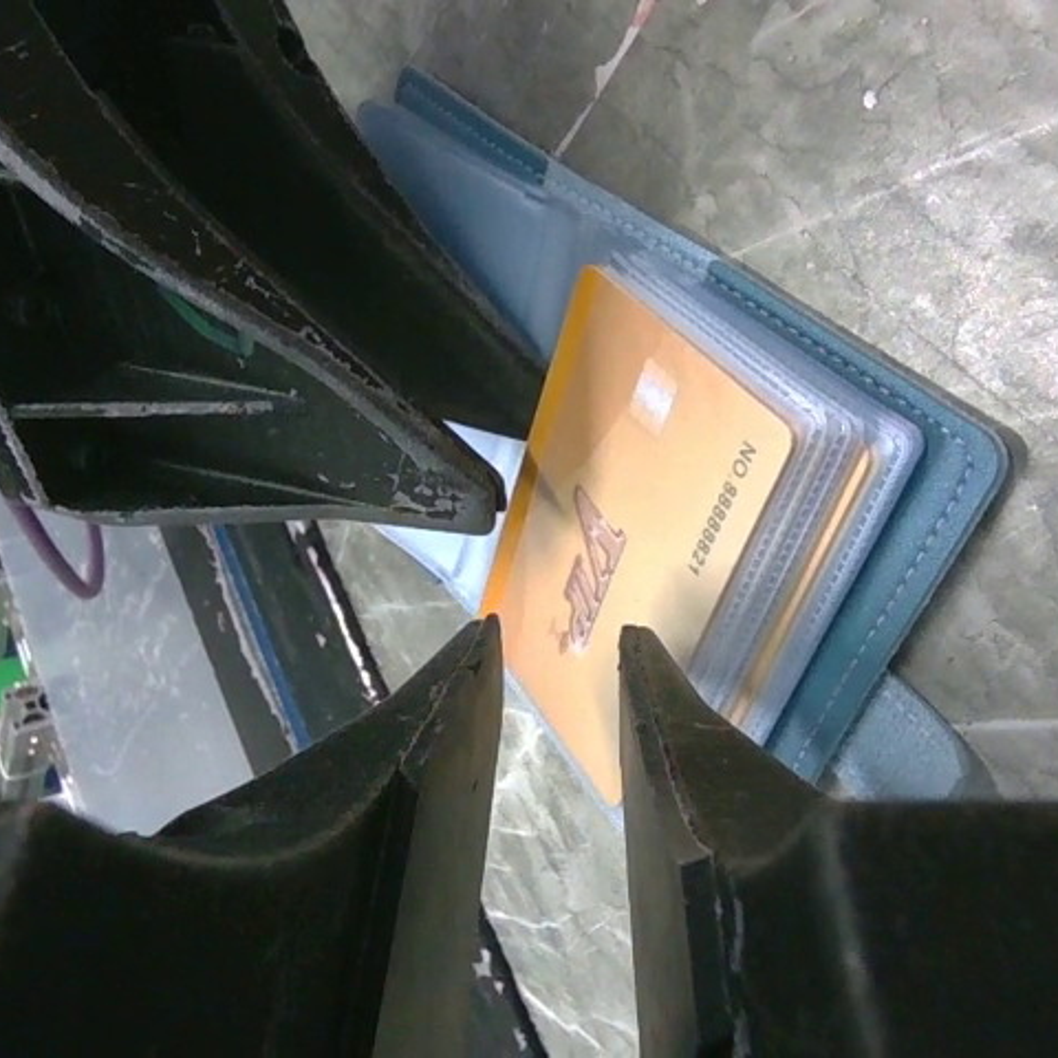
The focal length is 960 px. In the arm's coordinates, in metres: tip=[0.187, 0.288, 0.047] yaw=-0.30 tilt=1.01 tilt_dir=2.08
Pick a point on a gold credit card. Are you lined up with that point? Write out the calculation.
Gold credit card: pixel (655, 452)
Going straight down, the gripper lands at: (650, 616)
Error right in the picture ≈ 0.000 m
Error up in the picture ≈ 0.028 m
Picture right, in the arm's axes = (cos(yaw), sin(yaw)) = (cos(-0.30), sin(-0.30)) = (0.955, -0.296)
Picture up, in the arm's axes = (-sin(yaw), cos(yaw)) = (0.296, 0.955)
Move = error right * picture right + error up * picture up = 0.000 * (0.955, -0.296) + 0.028 * (0.296, 0.955) = (0.008, 0.027) m
Goal = tip + move = (0.187, 0.288) + (0.008, 0.027) = (0.195, 0.315) m
Distance to move = sqrt(0.008^2 + 0.027^2) = 0.028 m
Lined up (within 0.02 m)? 0.028 >= 0.02, so no
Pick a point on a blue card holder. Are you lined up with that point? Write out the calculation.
Blue card holder: pixel (519, 219)
Going straight down, the gripper lands at: (650, 616)
Error right in the picture ≈ -0.047 m
Error up in the picture ≈ 0.066 m
Picture right, in the arm's axes = (cos(yaw), sin(yaw)) = (cos(-0.30), sin(-0.30)) = (0.955, -0.296)
Picture up, in the arm's axes = (-sin(yaw), cos(yaw)) = (0.296, 0.955)
Move = error right * picture right + error up * picture up = -0.047 * (0.955, -0.296) + 0.066 * (0.296, 0.955) = (-0.025, 0.077) m
Goal = tip + move = (0.187, 0.288) + (-0.025, 0.077) = (0.162, 0.365) m
Distance to move = sqrt((-0.025)^2 + 0.077^2) = 0.081 m
Lined up (within 0.02 m)? 0.081 >= 0.02, so no
